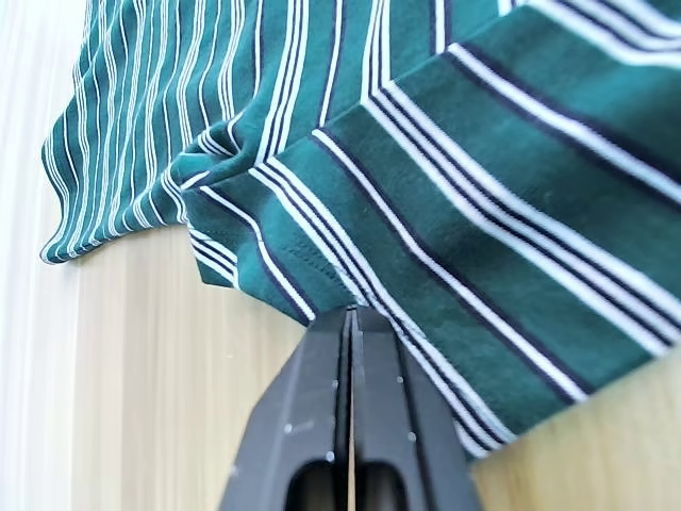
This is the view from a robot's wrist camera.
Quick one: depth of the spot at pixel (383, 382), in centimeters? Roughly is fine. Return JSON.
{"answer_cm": 7}
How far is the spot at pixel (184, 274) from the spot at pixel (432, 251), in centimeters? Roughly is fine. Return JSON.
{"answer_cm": 13}
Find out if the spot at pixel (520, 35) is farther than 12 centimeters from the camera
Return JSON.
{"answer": false}
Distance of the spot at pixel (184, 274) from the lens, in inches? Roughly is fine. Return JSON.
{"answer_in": 6}
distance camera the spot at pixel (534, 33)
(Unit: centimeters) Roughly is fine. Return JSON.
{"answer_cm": 7}
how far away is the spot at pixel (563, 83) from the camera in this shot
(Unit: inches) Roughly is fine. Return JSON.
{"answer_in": 3}
